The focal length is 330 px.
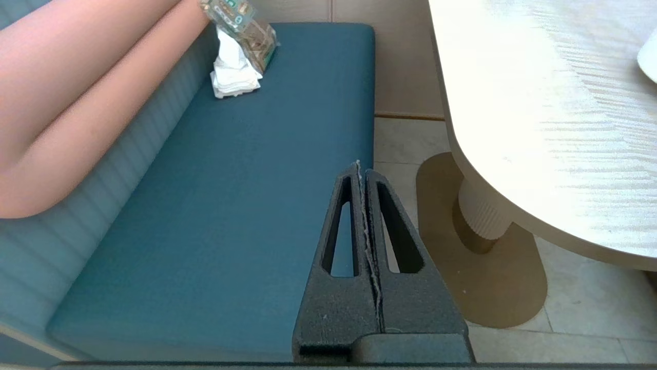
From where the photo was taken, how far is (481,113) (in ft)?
1.249

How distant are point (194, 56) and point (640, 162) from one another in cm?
93.3

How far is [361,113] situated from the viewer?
0.843m

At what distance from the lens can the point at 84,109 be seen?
1.827 ft

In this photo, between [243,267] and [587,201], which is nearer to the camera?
[587,201]

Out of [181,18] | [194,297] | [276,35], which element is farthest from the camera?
[276,35]

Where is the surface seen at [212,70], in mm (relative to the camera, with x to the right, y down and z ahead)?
(-341, -346, 984)

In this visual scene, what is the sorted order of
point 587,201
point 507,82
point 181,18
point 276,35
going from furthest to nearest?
point 276,35
point 181,18
point 507,82
point 587,201

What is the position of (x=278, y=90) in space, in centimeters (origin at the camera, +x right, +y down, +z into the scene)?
(-13.5, -26.3, 90.2)

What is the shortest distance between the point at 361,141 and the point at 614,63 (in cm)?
45.2

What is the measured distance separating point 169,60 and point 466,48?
2.056 feet

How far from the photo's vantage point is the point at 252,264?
568 millimetres

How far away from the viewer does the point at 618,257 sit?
0.287 m

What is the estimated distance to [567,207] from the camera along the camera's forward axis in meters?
0.297

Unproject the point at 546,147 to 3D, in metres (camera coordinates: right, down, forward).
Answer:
(0.225, -0.043, 0.346)

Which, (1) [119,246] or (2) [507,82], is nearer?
(2) [507,82]

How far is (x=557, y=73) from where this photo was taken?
43.7cm

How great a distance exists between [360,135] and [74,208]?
22.63 inches

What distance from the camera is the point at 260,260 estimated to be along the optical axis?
57.2 cm

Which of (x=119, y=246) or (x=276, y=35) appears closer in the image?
(x=119, y=246)

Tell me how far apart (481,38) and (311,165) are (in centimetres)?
38.4

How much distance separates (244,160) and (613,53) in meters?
0.650

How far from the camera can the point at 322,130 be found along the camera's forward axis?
0.791m
